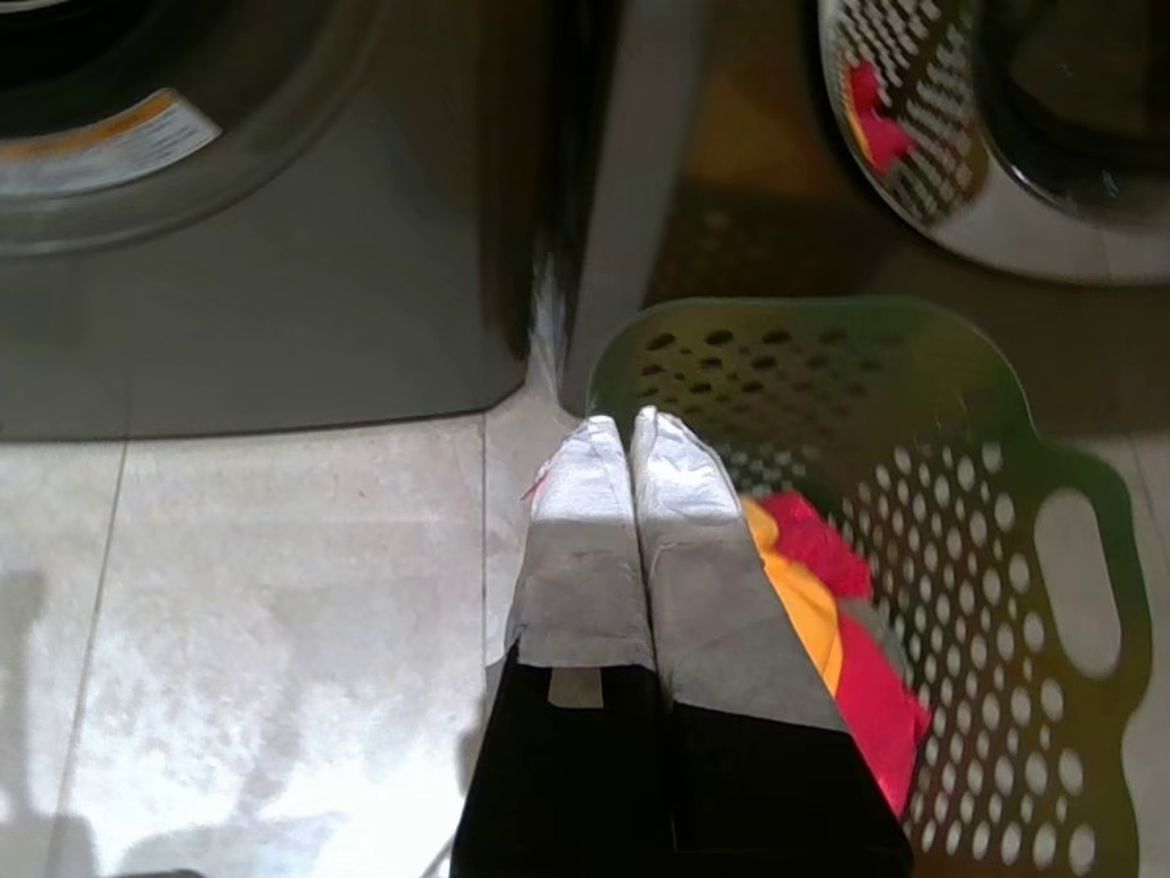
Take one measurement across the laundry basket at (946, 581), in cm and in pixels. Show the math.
True size ≈ 37.0 cm
Edges: (762, 299), (1136, 870)
Apparent size = sqrt((1136 - 762)^2 + (870 - 299)^2) = 683 px
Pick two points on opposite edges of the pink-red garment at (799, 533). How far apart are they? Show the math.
True size ≈ 10.9 cm
Edges: (767, 497), (858, 597)
Apparent size = sqrt((858 - 767)^2 + (597 - 497)^2) = 135 px
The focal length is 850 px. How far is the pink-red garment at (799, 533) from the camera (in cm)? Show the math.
Distance from the camera = focal length * true size / apparent size = 850 * 10.9 / 135 = 68.6 cm
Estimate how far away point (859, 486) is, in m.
0.704
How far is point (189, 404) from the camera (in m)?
0.737
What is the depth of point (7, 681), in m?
0.705
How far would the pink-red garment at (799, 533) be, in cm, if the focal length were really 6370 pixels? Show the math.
Distance from the camera = focal length * true size / apparent size = 6370 * 10.9 / 135 = 514.3 cm
